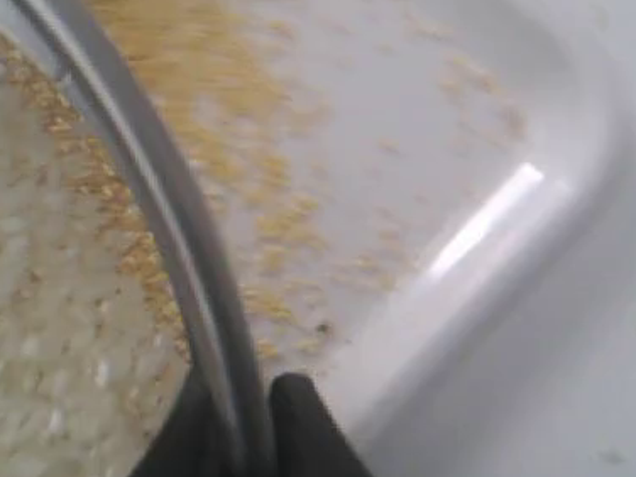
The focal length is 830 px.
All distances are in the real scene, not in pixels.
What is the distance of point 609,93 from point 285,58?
0.08m

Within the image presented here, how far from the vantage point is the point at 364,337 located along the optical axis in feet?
0.64

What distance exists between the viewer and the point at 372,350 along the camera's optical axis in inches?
7.64

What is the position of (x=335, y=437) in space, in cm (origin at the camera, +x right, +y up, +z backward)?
(0.2, -2.5, -10.5)

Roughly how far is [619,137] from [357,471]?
0.13m

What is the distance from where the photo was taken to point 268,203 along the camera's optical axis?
198mm

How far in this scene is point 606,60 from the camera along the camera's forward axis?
0.655 ft

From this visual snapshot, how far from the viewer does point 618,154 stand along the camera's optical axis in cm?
19.8

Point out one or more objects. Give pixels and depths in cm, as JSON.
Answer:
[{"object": "tray", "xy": [518, 242], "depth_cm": 19.6}]

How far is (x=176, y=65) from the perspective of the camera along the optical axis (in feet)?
0.66

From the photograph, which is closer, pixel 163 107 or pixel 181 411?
pixel 181 411

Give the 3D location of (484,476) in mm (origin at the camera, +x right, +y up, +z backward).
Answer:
(38, -54, -193)

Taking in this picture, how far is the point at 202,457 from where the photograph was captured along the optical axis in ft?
0.32

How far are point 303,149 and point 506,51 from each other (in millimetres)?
52

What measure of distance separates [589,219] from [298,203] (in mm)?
67

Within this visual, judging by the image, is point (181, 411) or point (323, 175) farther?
point (323, 175)

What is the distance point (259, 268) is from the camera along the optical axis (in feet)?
0.65
